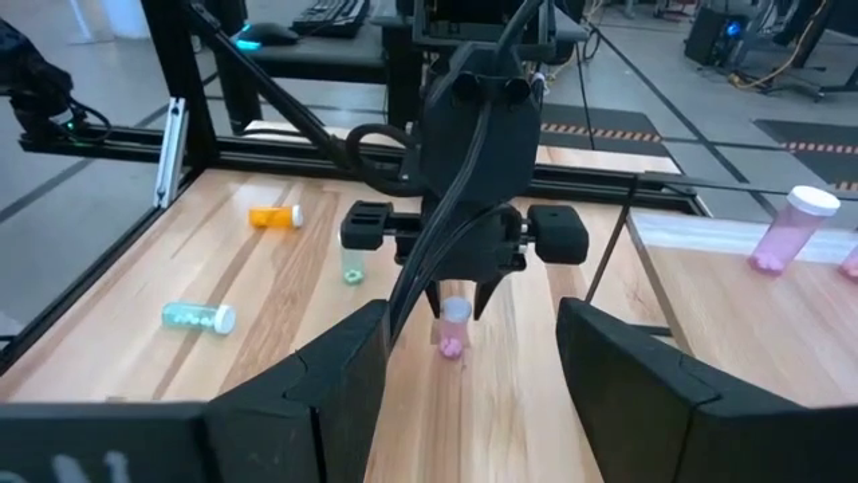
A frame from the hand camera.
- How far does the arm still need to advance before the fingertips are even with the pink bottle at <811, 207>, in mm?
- It's 170 mm.
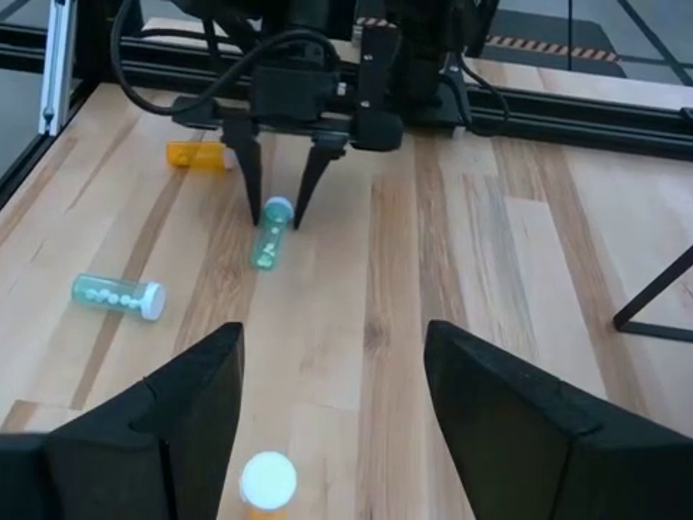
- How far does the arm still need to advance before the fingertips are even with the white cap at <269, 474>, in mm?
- It's 76 mm.
